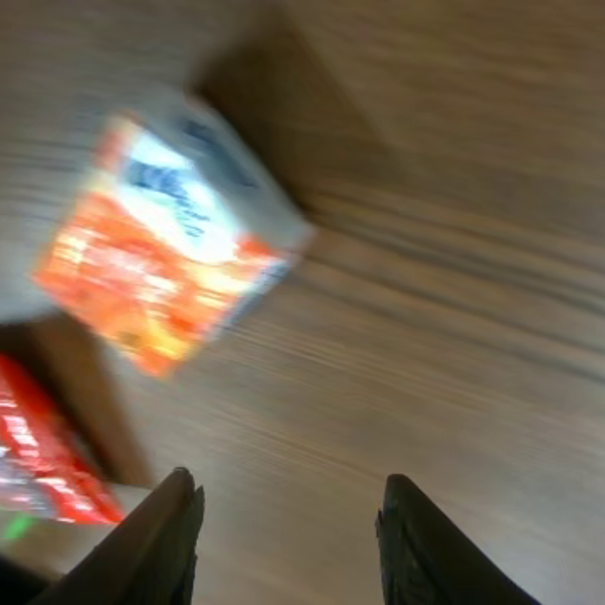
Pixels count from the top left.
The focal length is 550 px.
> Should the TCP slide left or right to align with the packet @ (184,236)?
left
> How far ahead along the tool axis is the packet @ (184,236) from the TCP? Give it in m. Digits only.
0.062
